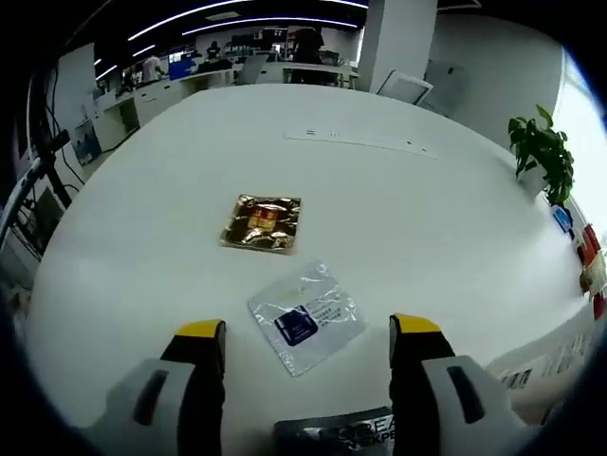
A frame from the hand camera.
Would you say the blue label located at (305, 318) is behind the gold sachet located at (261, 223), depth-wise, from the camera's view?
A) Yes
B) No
B
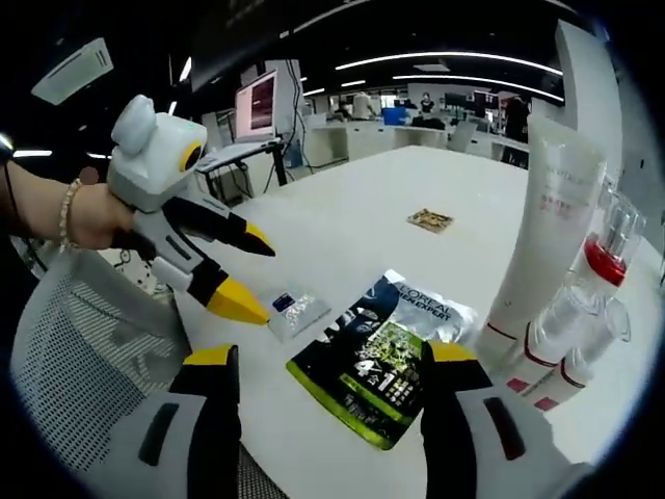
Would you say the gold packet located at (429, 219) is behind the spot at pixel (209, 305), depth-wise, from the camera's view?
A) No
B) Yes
B
